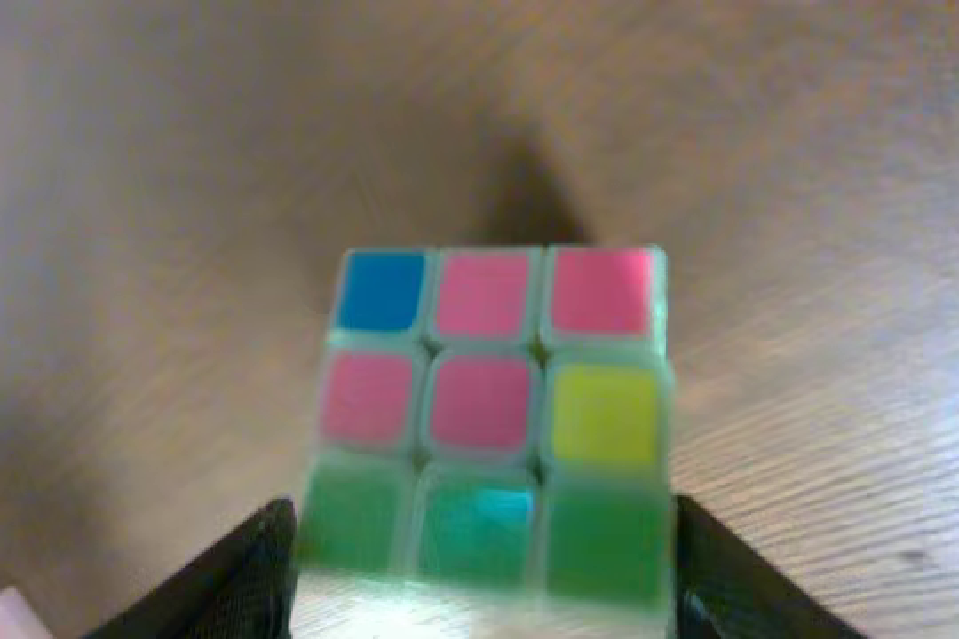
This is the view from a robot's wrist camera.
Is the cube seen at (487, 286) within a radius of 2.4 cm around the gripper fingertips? no
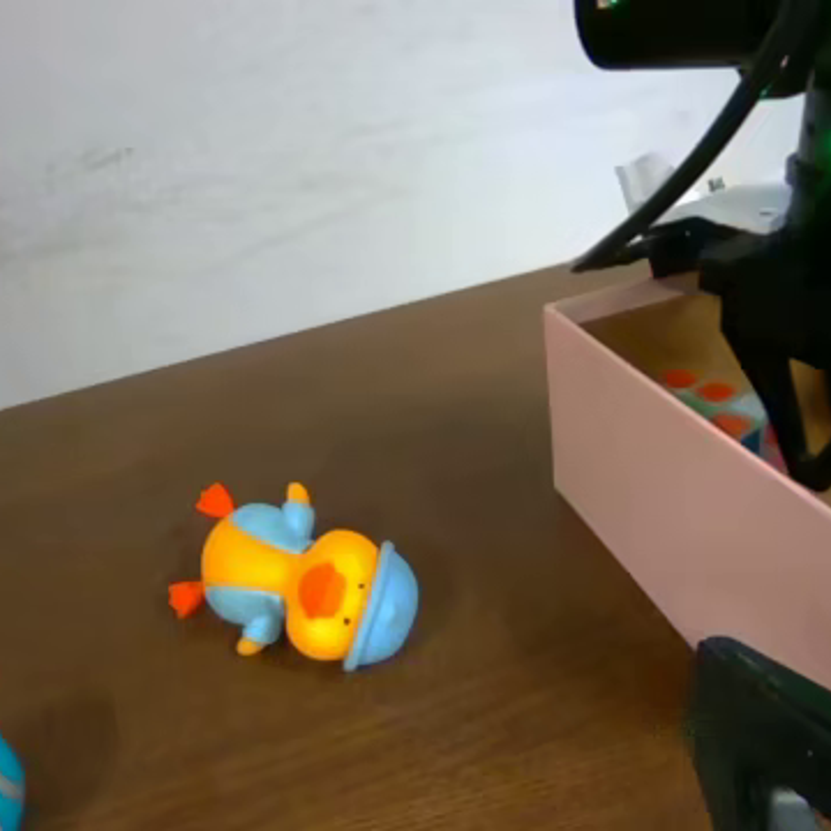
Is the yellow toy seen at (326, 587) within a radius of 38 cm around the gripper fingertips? yes
